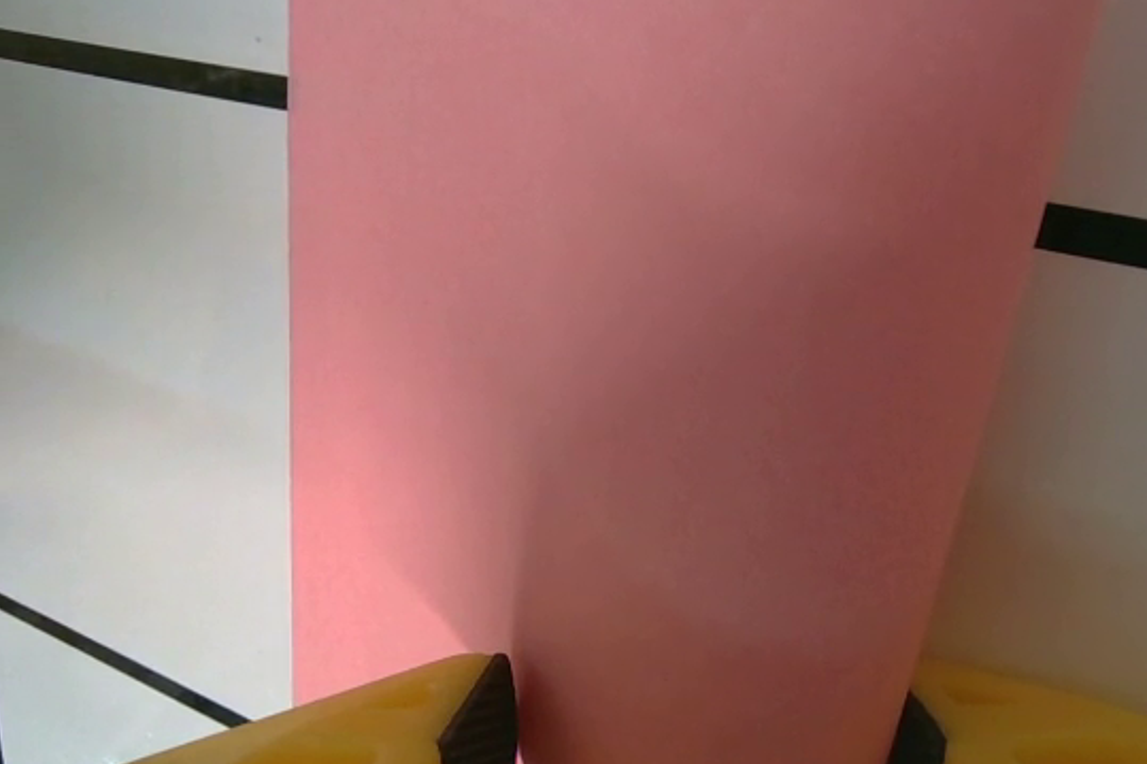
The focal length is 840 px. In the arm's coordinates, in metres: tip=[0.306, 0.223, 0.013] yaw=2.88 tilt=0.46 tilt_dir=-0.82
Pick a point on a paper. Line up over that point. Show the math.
Paper: at (694, 247)
Going straight down, the gripper lands at: (690, 694)
Gap right in the picture ≈ 0.004 m
Gap up in the picture ≈ 0.050 m
Picture right, in the arm's axes = (cos(yaw), sin(yaw)) = (cos(2.88), sin(2.88)) = (-0.966, 0.259)
Picture up, in the arm's axes = (-sin(yaw), cos(yaw)) = (-0.259, -0.966)
Move = gap right × picture right + gap up × picture up = 0.004 × (-0.966, 0.259) + 0.050 × (-0.259, -0.966) = (-0.017, -0.047) m
New position = tip + move = (0.306, 0.223) + (-0.017, -0.047) = (0.289, 0.176) m
Distance to move = √((-0.017)² + (-0.047)²) = 0.050 m
Lined up before moving (within 0.02 m)? 0.050 ≥ 0.02, so no
